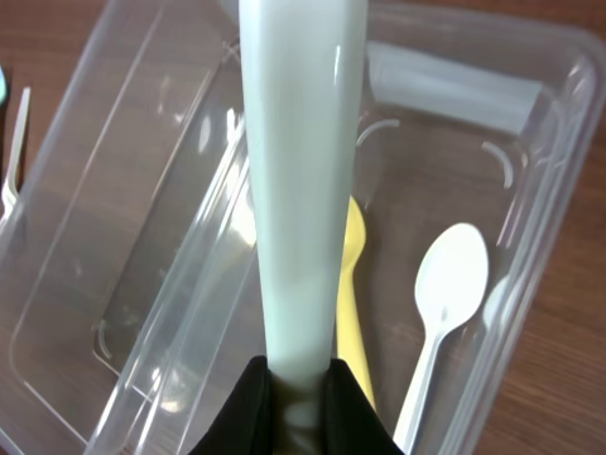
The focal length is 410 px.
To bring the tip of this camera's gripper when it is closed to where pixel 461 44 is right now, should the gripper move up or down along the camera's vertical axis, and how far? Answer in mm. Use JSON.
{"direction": "up", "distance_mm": 115}

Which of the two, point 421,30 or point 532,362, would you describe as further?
point 532,362

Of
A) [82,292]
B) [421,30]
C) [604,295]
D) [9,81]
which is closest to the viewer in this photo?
[421,30]

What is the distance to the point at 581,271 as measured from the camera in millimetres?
227

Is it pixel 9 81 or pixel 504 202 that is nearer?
pixel 504 202

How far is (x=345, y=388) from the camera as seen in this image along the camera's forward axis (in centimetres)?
7.5

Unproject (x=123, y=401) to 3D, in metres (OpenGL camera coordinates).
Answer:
(-0.142, -0.137, -0.320)

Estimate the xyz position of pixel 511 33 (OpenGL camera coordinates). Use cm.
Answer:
(8.3, 7.7, -16.3)

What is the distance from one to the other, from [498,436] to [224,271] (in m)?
0.203

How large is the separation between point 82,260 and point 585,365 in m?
0.373

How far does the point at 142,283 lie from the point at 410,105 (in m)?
0.244

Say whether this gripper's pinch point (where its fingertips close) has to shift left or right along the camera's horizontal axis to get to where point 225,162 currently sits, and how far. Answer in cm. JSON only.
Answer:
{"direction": "left", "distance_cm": 5.9}

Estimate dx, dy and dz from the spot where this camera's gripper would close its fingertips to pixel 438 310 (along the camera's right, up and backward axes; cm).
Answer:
(8.0, -1.3, -14.2)

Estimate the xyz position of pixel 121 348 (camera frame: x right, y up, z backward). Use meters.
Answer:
(-0.146, -0.097, -0.328)

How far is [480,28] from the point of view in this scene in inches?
6.64

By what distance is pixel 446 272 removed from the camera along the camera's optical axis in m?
0.235

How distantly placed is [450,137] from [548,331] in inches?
5.01

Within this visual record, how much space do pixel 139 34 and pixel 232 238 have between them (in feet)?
0.493

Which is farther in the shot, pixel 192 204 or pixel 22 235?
pixel 192 204

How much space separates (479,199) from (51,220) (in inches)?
10.95

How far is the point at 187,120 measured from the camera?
1.102ft

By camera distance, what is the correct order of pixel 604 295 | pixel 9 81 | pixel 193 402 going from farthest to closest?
1. pixel 9 81
2. pixel 193 402
3. pixel 604 295

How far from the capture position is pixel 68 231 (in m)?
0.286

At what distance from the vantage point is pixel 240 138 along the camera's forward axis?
0.316 metres

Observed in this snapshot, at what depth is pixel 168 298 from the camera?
0.319 meters

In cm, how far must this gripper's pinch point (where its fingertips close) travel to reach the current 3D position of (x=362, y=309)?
17.6

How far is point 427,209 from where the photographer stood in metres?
0.260
